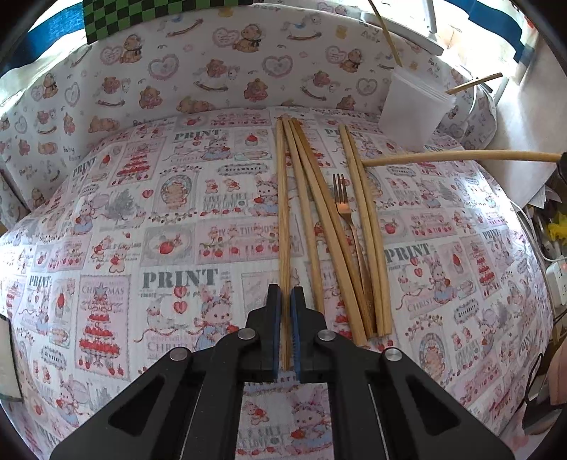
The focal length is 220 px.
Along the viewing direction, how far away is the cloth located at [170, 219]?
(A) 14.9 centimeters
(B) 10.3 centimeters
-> (A) 14.9 centimeters
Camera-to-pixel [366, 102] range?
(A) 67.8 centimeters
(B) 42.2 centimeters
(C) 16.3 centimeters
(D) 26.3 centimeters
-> (D) 26.3 centimeters
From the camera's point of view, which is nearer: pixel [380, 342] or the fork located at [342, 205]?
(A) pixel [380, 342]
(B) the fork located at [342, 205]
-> (A) pixel [380, 342]
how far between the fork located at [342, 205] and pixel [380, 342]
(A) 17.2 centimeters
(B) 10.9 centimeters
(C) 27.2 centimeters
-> (B) 10.9 centimeters
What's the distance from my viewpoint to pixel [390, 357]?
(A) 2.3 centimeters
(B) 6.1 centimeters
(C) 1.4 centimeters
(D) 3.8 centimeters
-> (B) 6.1 centimeters
